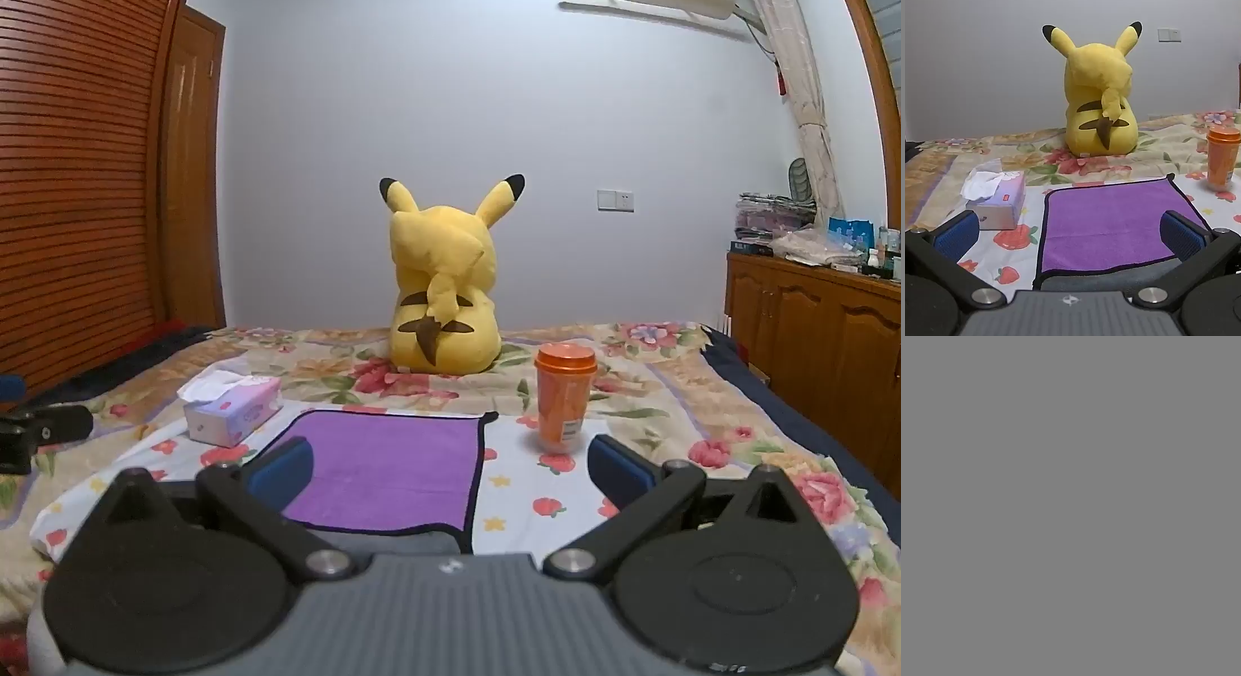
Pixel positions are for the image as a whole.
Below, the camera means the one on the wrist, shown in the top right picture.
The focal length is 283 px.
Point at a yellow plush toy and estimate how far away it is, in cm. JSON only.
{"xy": [1099, 98], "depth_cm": 84.7}
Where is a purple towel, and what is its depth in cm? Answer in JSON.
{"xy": [1107, 223], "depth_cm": 49.3}
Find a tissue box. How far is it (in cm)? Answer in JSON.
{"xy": [997, 200], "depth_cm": 48.7}
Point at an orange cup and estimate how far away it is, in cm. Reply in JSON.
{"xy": [1223, 162], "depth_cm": 54.2}
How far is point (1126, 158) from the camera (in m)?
0.827
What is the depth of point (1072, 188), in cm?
63.6
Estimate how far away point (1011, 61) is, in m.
1.749
